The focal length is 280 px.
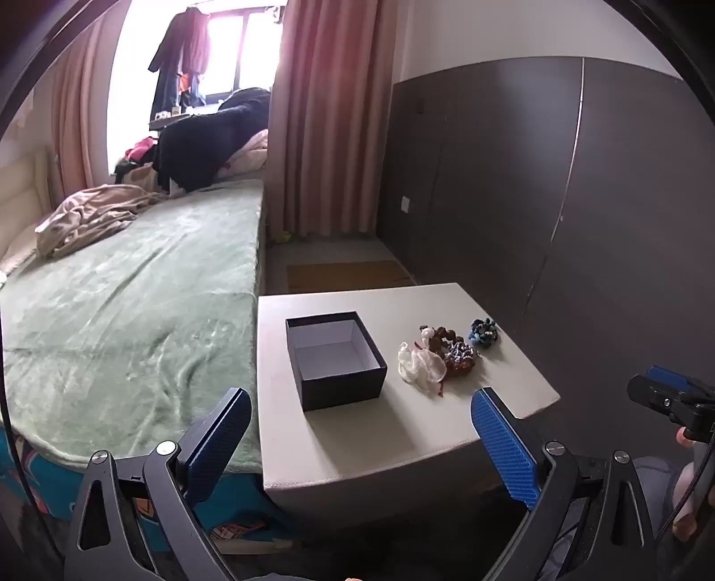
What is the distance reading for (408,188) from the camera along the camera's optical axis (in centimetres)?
147.0

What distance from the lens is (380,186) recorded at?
1.829 meters

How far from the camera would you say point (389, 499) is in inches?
14.35

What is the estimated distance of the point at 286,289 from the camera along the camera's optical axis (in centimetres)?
133.4

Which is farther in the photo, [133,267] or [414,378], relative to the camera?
[133,267]

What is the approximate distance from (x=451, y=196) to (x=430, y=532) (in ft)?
4.076

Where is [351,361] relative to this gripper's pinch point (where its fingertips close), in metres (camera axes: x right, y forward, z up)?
(-0.011, 0.259, -0.039)

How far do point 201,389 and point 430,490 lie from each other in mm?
416

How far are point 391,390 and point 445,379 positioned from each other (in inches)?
3.37

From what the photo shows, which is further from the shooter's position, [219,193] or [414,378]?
[219,193]

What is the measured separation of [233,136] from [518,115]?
1538 mm

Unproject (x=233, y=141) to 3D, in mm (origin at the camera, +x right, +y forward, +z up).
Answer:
(-782, 1352, 1050)

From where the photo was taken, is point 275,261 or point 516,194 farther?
point 275,261

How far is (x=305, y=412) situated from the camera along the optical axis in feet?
1.029

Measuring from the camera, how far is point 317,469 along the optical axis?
0.832ft

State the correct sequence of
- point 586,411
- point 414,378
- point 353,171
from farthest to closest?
point 353,171 > point 586,411 > point 414,378

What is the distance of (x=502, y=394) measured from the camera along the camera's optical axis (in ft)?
1.164

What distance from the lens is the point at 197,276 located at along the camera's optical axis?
1.785ft

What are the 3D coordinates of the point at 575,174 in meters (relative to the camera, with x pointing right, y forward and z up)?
(0.598, 0.515, 0.378)

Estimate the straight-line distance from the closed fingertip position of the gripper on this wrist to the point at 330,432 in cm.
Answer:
19.9

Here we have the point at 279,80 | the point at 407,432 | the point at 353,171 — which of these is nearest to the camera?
the point at 407,432

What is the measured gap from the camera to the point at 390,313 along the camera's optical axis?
0.502 metres

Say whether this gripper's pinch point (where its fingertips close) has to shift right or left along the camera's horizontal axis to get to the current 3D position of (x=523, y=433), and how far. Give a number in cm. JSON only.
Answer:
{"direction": "right", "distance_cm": 5.4}

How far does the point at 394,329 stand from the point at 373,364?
134 millimetres

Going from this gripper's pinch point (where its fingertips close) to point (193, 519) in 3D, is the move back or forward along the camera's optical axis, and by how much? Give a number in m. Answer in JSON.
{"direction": "back", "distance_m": 0.091}

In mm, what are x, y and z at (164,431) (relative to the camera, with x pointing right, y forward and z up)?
(-239, 250, -148)

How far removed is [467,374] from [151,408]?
0.456m
